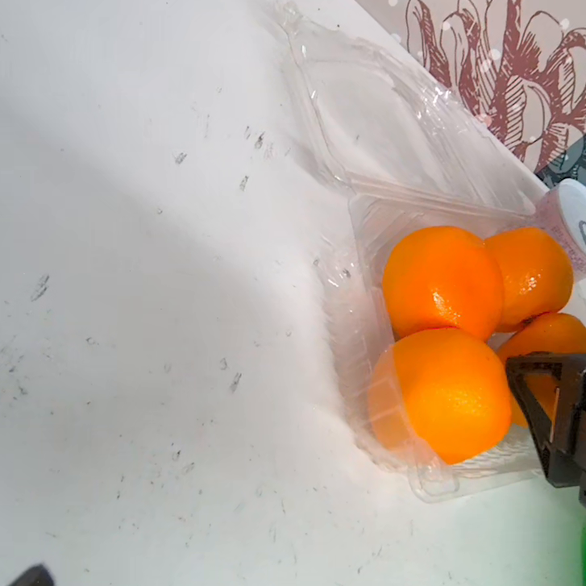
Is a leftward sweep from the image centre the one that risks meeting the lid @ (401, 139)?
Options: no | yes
no
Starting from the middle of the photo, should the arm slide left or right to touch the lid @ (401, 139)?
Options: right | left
right
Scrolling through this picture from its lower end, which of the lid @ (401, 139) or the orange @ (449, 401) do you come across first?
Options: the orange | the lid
the orange
